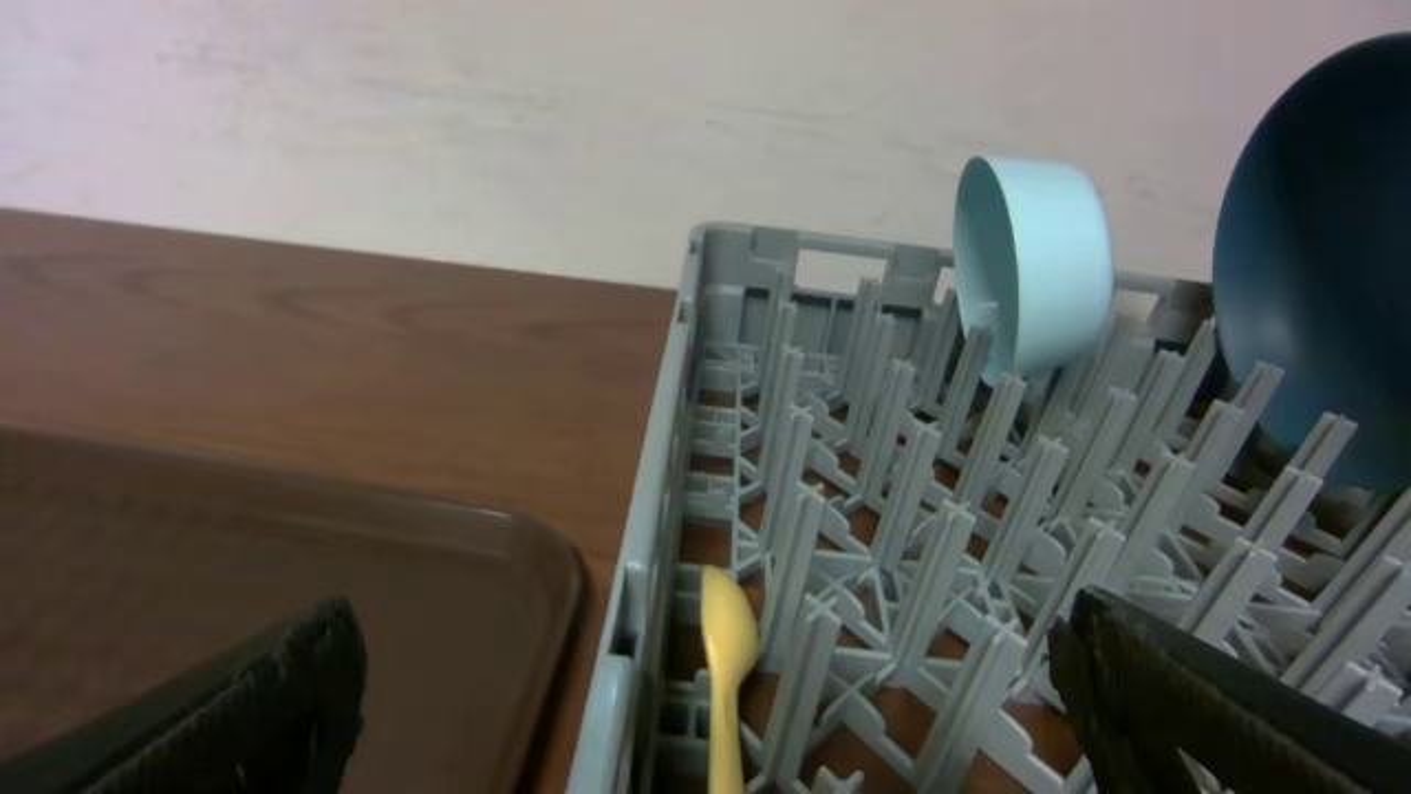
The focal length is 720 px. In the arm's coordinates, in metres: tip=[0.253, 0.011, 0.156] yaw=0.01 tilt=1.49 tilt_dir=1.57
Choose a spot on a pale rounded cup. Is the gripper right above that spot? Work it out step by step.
Pale rounded cup: at (1030, 219)
Spot straight below the gripper: below the image
Error right in the image: about 0.146 m
Error up in the image: about 0.248 m
Image right, in the arm's axes = (cos(yaw), sin(yaw)) = (cos(0.01), sin(0.01)) = (1.000, 0.010)
Image up, in the arm's axes = (-sin(yaw), cos(yaw)) = (-0.010, 1.000)
Move = error right * image right + error up * image up = 0.146 * (1.000, 0.010) + 0.248 * (-0.010, 1.000) = (0.144, 0.249) m
Target = tip + move = (0.253, 0.011) + (0.144, 0.249) = (0.397, 0.260) m
Distance to move = sqrt(0.144^2 + 0.249^2) = 0.288 m
Lined up (within 0.02 m)? 0.288 >= 0.02, so no
